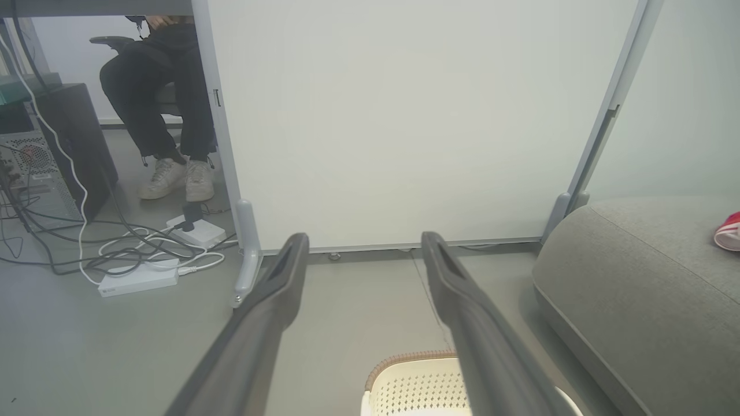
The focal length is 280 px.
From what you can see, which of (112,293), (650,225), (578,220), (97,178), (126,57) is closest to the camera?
(650,225)

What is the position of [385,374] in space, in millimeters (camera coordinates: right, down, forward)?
(23, 250, 453)

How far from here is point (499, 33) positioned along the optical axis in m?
0.614

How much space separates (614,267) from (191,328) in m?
0.897

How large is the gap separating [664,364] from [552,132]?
1.923 feet

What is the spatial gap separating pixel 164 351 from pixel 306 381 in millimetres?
330

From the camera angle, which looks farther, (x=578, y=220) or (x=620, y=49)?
(x=620, y=49)

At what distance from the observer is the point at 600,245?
51.7 centimetres

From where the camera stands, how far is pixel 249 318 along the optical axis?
0.233 ft

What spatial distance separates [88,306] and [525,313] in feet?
3.782

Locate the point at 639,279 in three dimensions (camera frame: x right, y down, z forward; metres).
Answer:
(0.438, 0.096, 0.443)

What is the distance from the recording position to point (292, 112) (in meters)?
0.632

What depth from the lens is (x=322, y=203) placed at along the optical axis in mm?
761

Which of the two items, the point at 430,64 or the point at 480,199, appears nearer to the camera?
the point at 430,64

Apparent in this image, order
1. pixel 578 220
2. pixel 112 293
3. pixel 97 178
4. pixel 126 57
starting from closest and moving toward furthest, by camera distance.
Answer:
pixel 578 220 < pixel 112 293 < pixel 126 57 < pixel 97 178

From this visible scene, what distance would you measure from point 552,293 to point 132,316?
1007 mm

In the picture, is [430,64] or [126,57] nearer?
[430,64]

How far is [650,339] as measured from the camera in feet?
1.370

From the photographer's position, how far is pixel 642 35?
657mm

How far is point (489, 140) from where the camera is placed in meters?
0.744

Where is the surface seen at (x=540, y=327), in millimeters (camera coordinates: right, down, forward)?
(436, 275, 714)

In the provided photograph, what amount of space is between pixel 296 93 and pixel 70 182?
0.967m

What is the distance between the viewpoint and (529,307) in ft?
2.529
